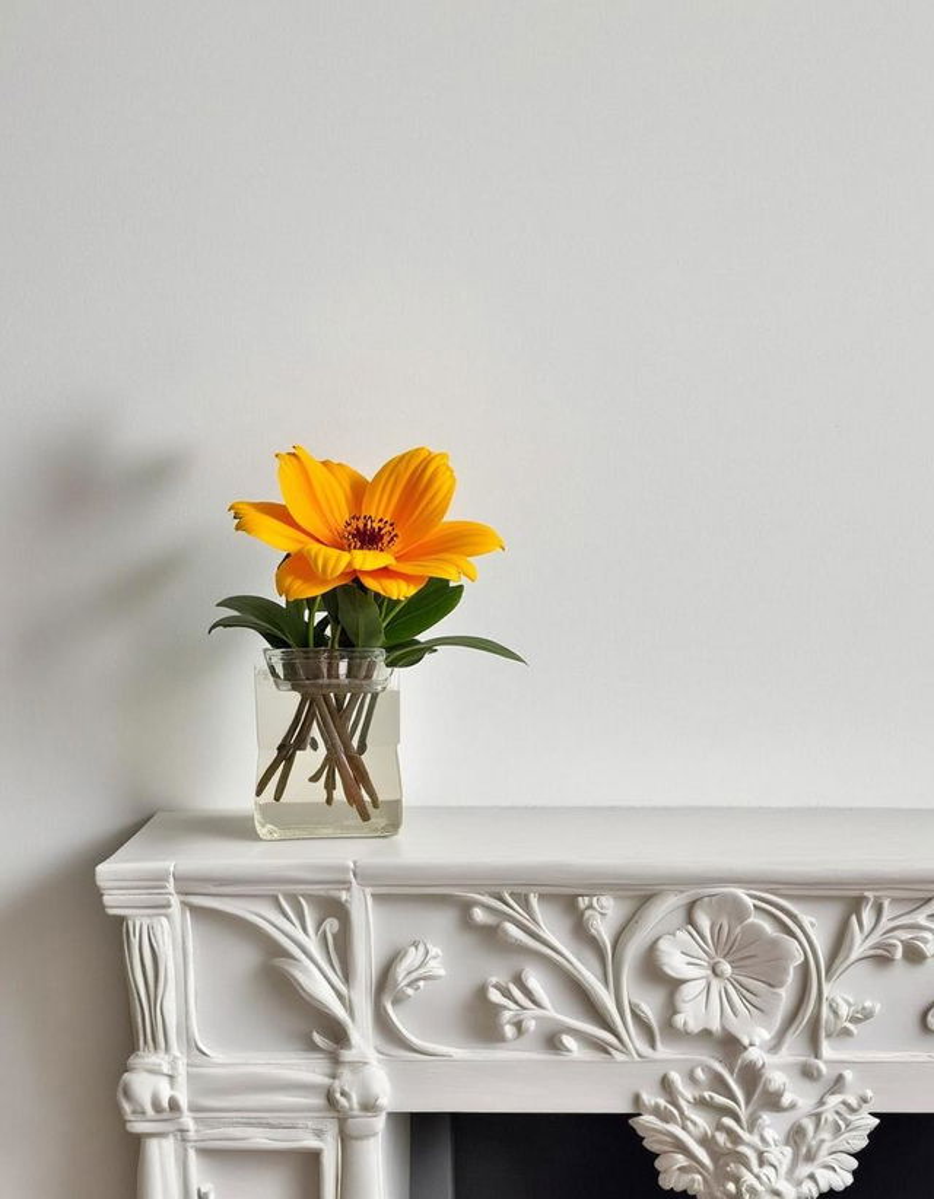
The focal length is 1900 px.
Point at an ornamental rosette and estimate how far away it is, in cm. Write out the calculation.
Pixel: (727, 969)
Opposite edges: (707, 897), (749, 1043)
Apparent size = sqrt((749 - 707)^2 + (1043 - 897)^2) = 152 px
Actual size: about 9.7 cm
Depth = focal length * actual size / apparent size = 1900 * 9.7 / 152 = 121.2 cm
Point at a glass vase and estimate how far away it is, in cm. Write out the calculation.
Pixel: (327, 744)
Opposite edges: (324, 649), (330, 836)
Apparent size = sqrt((330 - 324)^2 + (836 - 649)^2) = 187 px
Actual size: about 12.3 cm
Depth = focal length * actual size / apparent size = 1900 * 12.3 / 187 = 125.0 cm
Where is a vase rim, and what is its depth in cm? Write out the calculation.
Pixel: (324, 651)
Opposite edges: (263, 652), (384, 651)
Apparent size = sqrt((384 - 263)^2 + (652 - 651)^2) = 121 px
Actual size: about 7.9 cm
Depth = focal length * actual size / apparent size = 1900 * 7.9 / 121 = 124.0 cm
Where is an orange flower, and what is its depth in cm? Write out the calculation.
Pixel: (365, 527)
Opposite edges: (237, 521), (496, 533)
Apparent size = sqrt((496 - 237)^2 + (533 - 521)^2) = 259 px
Actual size: about 17.1 cm
Depth = focal length * actual size / apparent size = 1900 * 17.1 / 259 = 125.4 cm
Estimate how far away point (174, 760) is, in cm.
135.6
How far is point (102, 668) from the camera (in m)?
1.355
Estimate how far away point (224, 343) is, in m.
1.351
